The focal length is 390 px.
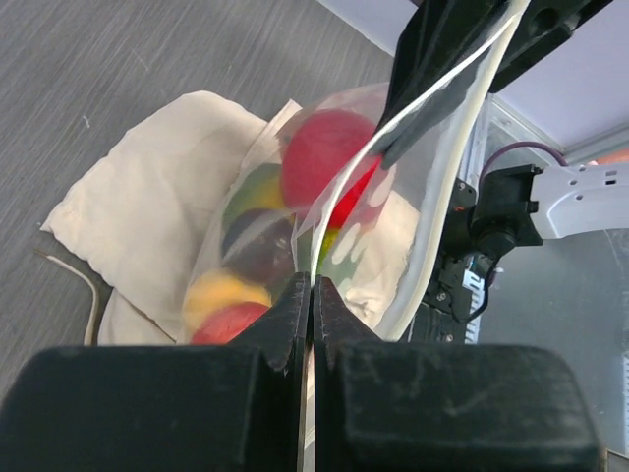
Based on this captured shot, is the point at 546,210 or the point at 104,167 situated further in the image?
the point at 546,210

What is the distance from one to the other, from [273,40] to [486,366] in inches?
20.81

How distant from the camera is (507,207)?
16.00 inches

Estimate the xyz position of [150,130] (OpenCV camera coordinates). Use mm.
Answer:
(-158, -104, 369)

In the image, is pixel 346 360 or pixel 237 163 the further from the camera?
pixel 237 163

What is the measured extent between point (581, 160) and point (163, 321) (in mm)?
753

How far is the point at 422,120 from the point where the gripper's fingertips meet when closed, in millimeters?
82

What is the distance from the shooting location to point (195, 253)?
0.345 meters

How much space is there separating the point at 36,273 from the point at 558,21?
38.5cm

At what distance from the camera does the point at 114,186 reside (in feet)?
1.130

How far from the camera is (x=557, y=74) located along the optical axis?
60.2 cm

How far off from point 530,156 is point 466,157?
6.64 inches

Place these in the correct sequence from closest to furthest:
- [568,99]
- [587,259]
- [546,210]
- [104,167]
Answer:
[104,167], [546,210], [568,99], [587,259]

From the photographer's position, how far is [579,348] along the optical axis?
24.20 inches

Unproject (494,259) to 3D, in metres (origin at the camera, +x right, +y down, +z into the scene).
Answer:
(0.212, 0.025, 0.452)

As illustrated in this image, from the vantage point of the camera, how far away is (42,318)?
1.031 ft

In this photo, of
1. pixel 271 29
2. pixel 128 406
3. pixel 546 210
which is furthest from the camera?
pixel 271 29

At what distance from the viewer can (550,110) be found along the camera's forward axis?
664 mm

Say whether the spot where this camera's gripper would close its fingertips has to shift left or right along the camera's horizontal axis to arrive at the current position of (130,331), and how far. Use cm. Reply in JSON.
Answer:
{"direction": "left", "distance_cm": 14.2}

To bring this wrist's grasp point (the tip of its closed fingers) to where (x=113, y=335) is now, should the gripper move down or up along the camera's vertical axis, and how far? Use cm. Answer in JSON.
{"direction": "down", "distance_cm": 5.9}

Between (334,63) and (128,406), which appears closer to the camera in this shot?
(128,406)

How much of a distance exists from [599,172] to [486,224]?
113 mm

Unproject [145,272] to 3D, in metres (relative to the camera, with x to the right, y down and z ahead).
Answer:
(-0.140, 0.029, 0.319)

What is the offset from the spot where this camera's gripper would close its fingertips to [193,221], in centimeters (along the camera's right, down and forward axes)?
(-11.0, -3.2, 20.5)

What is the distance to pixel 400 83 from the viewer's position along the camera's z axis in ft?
0.596

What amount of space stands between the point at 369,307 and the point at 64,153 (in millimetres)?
325

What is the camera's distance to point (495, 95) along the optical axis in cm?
67.3
